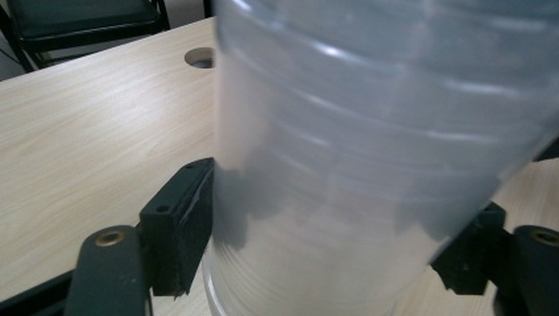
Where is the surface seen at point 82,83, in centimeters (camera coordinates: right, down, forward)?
(-20.5, -7.8, 29.6)

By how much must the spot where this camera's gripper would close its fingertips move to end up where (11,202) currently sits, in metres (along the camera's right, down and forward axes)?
(-0.201, 0.024, 0.089)

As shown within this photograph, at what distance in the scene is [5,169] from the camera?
0.220m

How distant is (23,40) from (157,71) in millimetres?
723

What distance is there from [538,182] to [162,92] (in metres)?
0.389

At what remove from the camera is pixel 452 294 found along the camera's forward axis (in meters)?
0.198

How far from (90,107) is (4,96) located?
78mm

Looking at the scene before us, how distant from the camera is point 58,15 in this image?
2.680ft

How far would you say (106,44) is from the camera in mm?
989

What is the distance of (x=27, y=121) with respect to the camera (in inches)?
9.95

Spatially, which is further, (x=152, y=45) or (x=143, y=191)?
(x=152, y=45)

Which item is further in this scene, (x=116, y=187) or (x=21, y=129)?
(x=21, y=129)

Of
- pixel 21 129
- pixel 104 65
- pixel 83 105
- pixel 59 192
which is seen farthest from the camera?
pixel 104 65

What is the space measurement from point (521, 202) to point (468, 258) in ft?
0.833

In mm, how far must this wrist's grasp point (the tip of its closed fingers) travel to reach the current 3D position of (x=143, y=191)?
159

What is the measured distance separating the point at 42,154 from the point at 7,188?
35mm

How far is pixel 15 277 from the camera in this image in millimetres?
173

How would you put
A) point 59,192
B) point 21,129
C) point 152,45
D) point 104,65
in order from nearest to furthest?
point 59,192 → point 21,129 → point 104,65 → point 152,45

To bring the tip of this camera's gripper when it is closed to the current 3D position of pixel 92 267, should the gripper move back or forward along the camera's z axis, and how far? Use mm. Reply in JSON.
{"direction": "back", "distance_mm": 59}

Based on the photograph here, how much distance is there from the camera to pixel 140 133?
26.0 cm

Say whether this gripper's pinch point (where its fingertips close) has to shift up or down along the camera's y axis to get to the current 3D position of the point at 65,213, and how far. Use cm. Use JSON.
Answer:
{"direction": "down", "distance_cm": 3.2}

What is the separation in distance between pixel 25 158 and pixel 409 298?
12.16 inches

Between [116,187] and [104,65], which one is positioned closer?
[116,187]

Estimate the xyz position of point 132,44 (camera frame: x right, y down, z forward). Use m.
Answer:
(-0.184, -0.143, 0.354)

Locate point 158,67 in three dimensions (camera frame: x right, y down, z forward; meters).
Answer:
(-0.139, -0.104, 0.328)

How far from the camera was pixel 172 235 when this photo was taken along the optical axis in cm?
6.6

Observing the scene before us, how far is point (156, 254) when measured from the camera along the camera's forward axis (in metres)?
0.067
